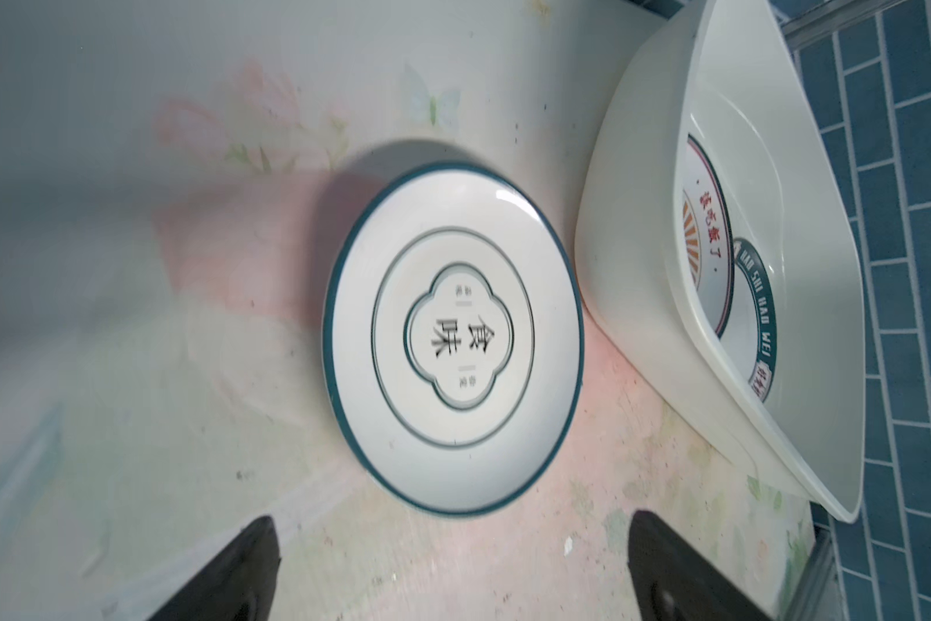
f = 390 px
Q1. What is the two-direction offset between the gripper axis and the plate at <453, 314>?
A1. 0.001m left, then 0.024m down

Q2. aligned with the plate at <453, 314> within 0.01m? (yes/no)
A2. no

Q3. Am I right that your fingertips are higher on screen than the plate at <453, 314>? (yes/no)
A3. no

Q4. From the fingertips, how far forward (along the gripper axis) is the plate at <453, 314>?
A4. 0.135m

